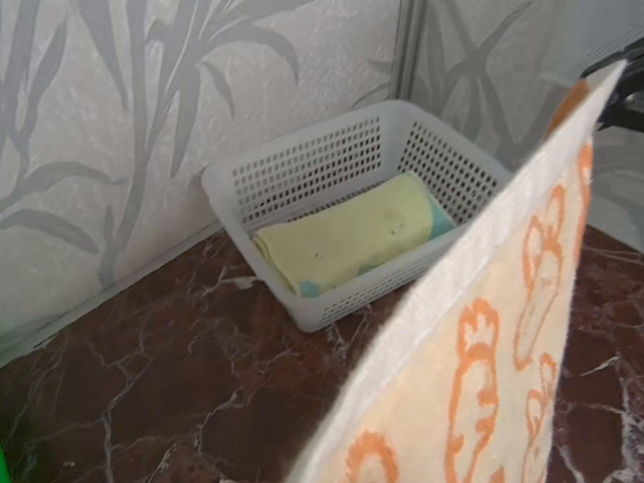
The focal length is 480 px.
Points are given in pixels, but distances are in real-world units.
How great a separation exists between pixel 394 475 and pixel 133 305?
0.548 meters

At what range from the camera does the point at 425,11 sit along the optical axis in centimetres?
83.0

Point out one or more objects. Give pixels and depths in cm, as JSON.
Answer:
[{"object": "folded pale yellow towel", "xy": [348, 239], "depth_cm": 64.6}, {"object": "white basket", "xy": [267, 162], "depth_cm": 67.7}]

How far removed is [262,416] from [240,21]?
0.450 metres

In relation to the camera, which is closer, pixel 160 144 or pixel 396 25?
pixel 160 144

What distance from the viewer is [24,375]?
1.743ft

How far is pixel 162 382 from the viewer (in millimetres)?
535

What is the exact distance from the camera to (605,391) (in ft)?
1.825

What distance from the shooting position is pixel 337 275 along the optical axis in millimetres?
600

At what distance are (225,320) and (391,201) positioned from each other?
277mm

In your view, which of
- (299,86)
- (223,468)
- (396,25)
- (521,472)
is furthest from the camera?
(396,25)

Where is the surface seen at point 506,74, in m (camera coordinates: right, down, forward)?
(0.283, -0.243, 0.788)

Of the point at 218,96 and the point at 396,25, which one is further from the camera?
the point at 396,25

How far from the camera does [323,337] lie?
587 mm

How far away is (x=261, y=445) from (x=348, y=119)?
1.455 feet

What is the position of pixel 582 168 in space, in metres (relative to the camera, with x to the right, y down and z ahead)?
(0.088, -0.023, 0.173)

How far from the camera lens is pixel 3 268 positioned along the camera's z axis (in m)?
0.527

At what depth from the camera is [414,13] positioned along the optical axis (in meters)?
0.825
